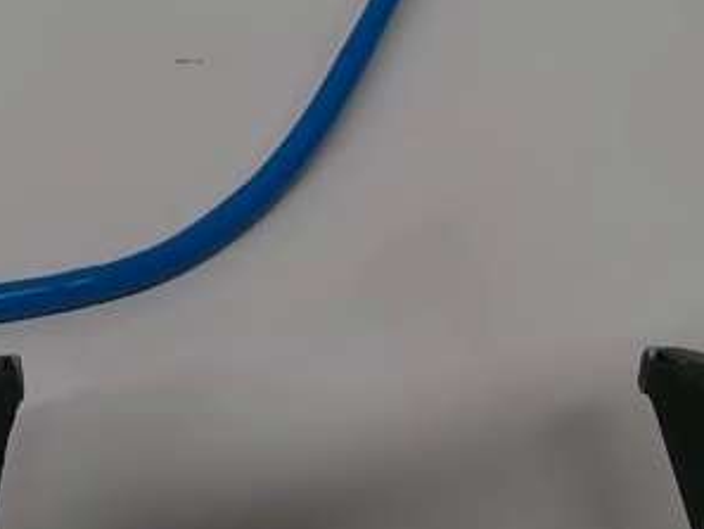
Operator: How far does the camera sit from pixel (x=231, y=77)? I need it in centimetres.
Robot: Approximately 14.4 cm.
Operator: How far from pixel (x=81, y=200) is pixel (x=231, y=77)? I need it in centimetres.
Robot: Approximately 3.1 cm.
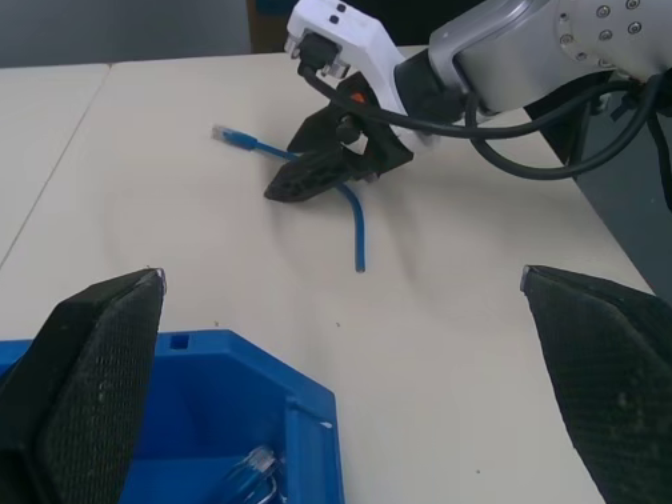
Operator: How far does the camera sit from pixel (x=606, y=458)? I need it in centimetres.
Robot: Approximately 7.9 cm.
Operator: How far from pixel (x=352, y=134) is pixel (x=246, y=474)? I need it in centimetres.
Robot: Approximately 20.6 cm.
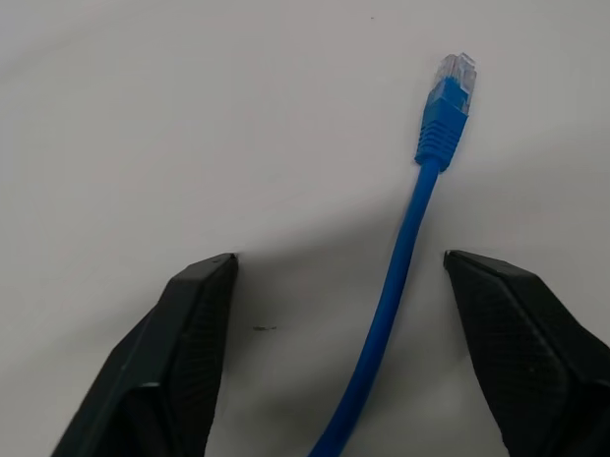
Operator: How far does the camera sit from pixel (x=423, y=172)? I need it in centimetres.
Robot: Approximately 10.2 cm.
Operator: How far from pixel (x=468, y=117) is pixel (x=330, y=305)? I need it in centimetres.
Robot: Approximately 6.9 cm.
